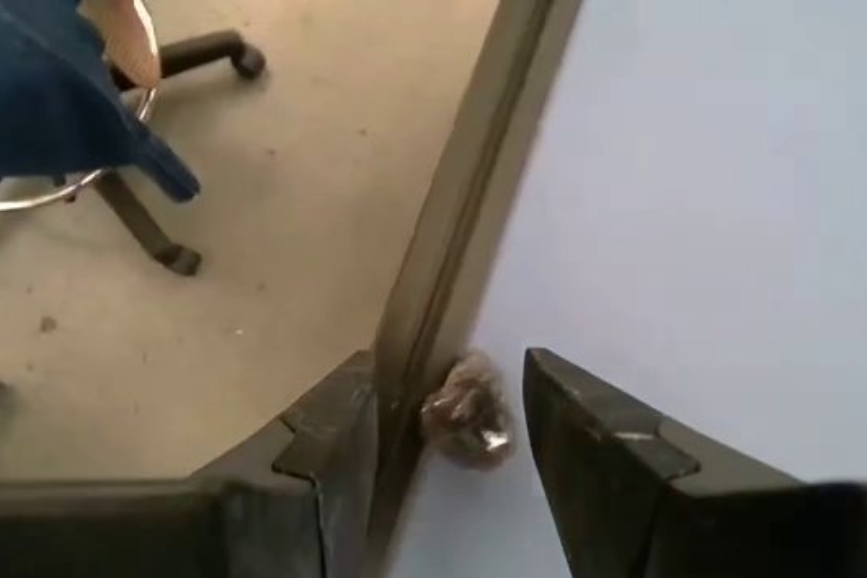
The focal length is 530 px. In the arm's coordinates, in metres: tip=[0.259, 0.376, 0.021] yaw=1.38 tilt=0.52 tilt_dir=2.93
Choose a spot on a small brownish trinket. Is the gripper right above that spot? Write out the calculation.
Small brownish trinket: pixel (469, 415)
Spot straight below the gripper: (439, 383)
Gap right in the picture ≈ 0.007 m
Gap up in the picture ≈ -0.008 m
Picture right, in the arm's axes = (cos(yaw), sin(yaw)) = (cos(1.38), sin(1.38)) = (0.190, 0.982)
Picture up, in the arm's axes = (-sin(yaw), cos(yaw)) = (-0.982, 0.190)
Move = gap right * picture right + gap up * picture up = 0.007 * (0.190, 0.982) + (-0.008) * (-0.982, 0.190) = (0.009, 0.005) m
Goal = tip + move = (0.259, 0.376) + (0.009, 0.005) = (0.268, 0.381) m
Distance to move = sqrt(0.009^2 + 0.005^2) = 0.010 m
Lined up (within 0.02 m)? 0.010 < 0.02, so yes
